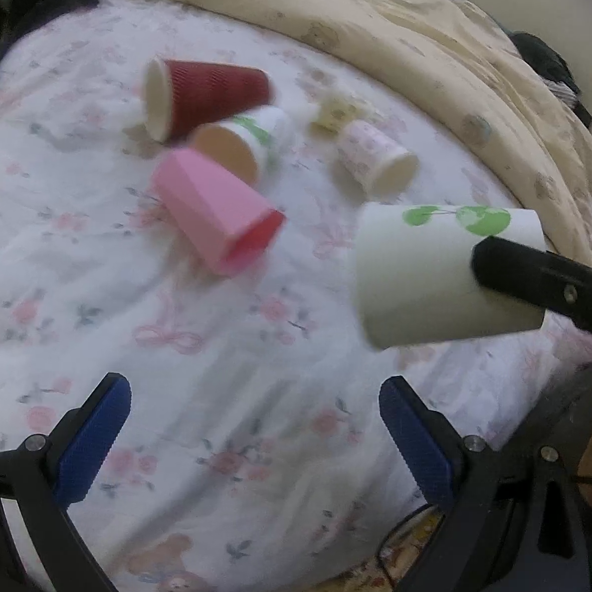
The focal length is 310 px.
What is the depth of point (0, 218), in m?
0.20
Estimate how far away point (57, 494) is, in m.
0.05
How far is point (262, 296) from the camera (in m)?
0.24
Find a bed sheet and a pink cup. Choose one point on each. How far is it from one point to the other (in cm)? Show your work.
Bed sheet: pixel (253, 474), depth: about 18.5 cm
Pink cup: pixel (228, 221), depth: about 19.2 cm
Difference in the image plane: about 17.0 cm
Depth difference = 19.2 - 18.5 = 0.7 cm
Distance = sqrt(difference in the image plane^2 + depth difference^2) = sqrt(17.0^2 + 0.7^2) = 17.0 cm
